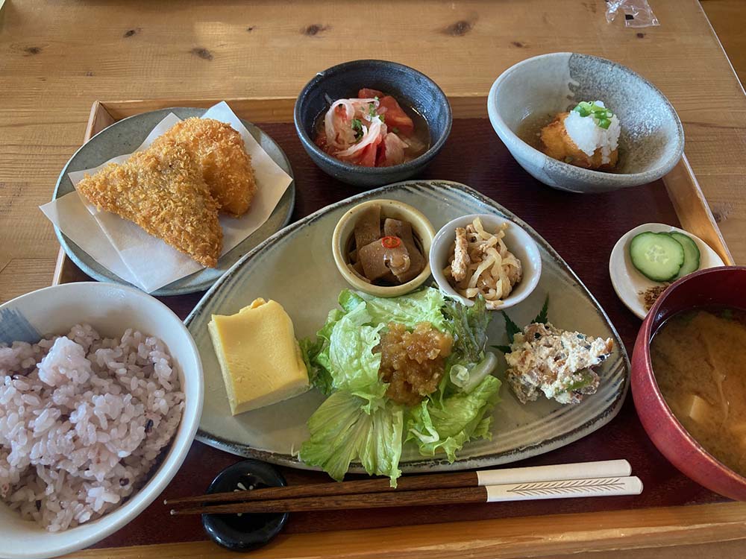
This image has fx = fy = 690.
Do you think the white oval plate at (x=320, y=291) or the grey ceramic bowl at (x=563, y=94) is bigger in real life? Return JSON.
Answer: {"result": "white oval plate"}
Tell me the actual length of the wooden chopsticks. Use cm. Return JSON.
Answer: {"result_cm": 23.3}
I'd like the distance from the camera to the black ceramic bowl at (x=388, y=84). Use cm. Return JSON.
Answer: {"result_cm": 46.5}
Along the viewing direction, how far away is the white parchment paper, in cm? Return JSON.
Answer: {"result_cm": 40.9}
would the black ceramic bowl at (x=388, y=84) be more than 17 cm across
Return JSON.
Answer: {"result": false}
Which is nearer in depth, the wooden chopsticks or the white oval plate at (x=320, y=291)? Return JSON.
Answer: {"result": "wooden chopsticks"}
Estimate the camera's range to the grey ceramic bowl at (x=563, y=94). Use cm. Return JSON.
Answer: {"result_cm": 46.5}
